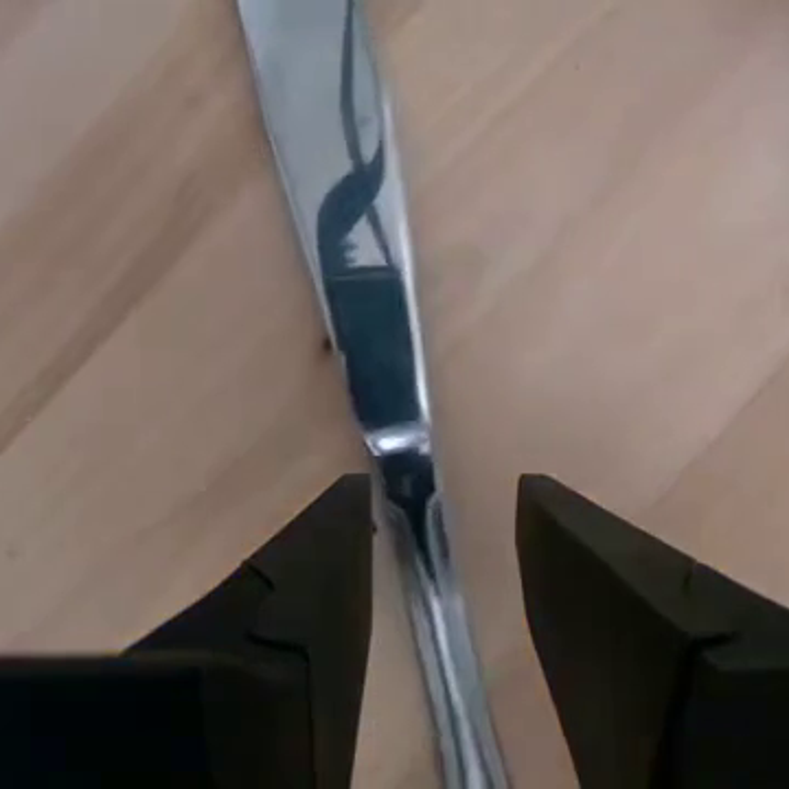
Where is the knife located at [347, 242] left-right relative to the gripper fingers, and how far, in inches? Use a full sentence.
The off-center distance of the knife located at [347, 242] from the gripper centerline is 0.6 in to the left.
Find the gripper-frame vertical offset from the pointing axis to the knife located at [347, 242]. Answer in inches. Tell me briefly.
Move the gripper 1.5 in up.
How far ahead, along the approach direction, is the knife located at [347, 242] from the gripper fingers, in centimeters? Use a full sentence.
The along-axis distance from the fingertips to the knife located at [347, 242] works out to 3.3 cm.
